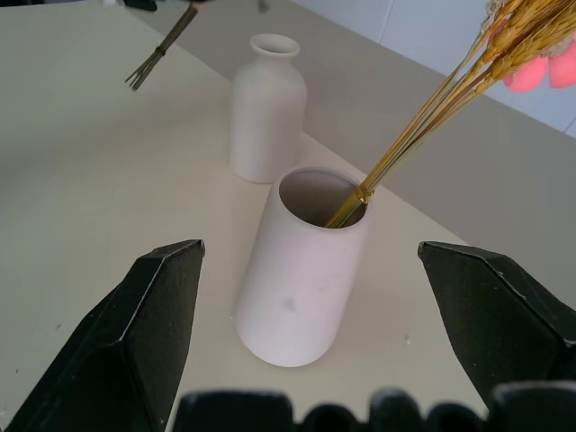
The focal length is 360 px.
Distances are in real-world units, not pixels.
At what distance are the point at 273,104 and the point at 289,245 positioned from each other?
18.9 cm

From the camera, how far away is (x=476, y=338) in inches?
3.03

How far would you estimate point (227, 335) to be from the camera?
0.27 m

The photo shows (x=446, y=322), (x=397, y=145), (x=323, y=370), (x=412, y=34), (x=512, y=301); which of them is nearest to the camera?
(x=512, y=301)

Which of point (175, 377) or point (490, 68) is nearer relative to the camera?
point (175, 377)

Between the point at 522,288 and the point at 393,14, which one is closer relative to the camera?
the point at 522,288

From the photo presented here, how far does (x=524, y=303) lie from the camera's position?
2.55 inches

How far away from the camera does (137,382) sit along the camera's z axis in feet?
0.20

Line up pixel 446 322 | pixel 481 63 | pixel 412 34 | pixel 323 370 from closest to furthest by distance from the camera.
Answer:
1. pixel 446 322
2. pixel 481 63
3. pixel 323 370
4. pixel 412 34

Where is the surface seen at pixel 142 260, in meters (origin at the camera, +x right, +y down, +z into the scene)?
(-0.030, 0.010, 0.075)

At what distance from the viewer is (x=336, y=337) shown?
26.4cm

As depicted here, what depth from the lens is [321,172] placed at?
214 mm

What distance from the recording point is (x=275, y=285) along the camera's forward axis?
0.687ft

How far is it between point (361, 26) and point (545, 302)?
2.808 feet

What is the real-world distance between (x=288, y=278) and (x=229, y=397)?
15.3 cm

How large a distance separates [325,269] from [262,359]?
110 mm

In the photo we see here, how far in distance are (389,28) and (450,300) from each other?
0.80 meters

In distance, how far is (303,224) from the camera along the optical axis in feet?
0.58

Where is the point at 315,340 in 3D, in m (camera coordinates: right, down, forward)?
(0.021, 0.085, 0.241)

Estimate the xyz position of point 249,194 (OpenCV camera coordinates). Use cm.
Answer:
(-3.7, -2.1, 38.5)

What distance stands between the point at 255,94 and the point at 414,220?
21.8 cm

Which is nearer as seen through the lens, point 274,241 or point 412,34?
point 274,241

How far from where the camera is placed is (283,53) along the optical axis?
1.079ft
